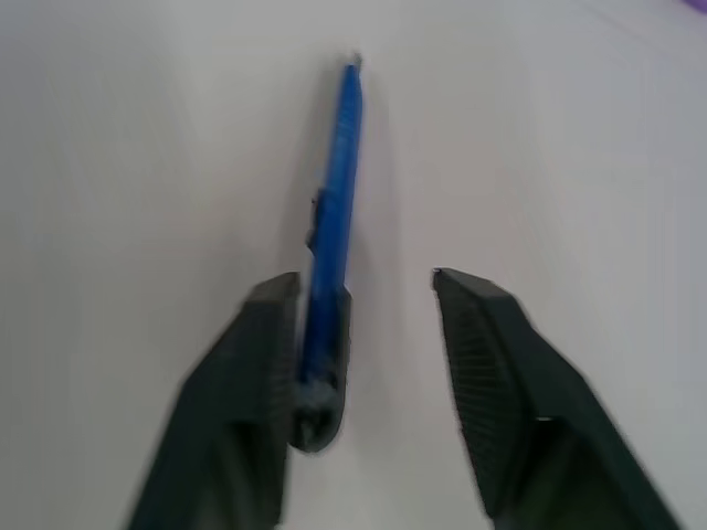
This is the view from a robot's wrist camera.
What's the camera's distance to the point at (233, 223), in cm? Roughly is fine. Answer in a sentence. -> The camera depth at the point at (233, 223) is 12 centimetres.
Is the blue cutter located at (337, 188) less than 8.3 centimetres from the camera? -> nope
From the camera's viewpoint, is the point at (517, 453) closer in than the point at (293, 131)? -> yep
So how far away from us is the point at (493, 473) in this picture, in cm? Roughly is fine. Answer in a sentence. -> Seen from the camera, the point at (493, 473) lies at a depth of 7 centimetres.
